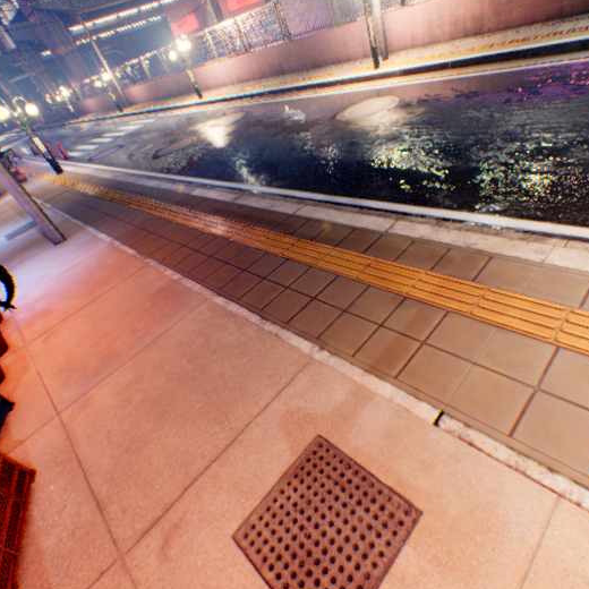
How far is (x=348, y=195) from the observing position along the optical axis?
16.0 feet

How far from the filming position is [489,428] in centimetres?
179

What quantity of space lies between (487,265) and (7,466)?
356 cm

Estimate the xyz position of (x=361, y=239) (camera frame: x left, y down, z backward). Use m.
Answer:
(-0.67, -0.54, -3.52)

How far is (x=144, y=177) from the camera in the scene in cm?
934

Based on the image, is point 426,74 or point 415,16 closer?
point 426,74

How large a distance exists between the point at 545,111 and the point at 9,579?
23.4ft

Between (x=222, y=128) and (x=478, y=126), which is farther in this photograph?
(x=222, y=128)

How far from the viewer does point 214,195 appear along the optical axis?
593 cm

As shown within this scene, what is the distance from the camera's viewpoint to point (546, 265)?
8.13 ft

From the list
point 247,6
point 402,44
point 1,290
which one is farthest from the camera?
point 247,6

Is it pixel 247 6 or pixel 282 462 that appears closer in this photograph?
pixel 282 462

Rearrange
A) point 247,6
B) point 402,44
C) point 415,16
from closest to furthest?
point 415,16, point 402,44, point 247,6

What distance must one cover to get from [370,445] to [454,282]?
4.58 ft

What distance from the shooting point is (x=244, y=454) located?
2.16 metres

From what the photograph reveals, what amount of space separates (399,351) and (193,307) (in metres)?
2.09

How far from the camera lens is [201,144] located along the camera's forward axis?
10363 millimetres

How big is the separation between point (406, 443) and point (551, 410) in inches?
29.2

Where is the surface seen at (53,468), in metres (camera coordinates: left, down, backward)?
(1.63, 1.19, -2.58)

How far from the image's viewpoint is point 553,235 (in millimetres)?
2991

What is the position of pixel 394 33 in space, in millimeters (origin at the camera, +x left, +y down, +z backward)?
(-2937, -7595, -10363)

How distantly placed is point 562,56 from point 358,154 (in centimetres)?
453

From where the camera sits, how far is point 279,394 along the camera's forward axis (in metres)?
2.41
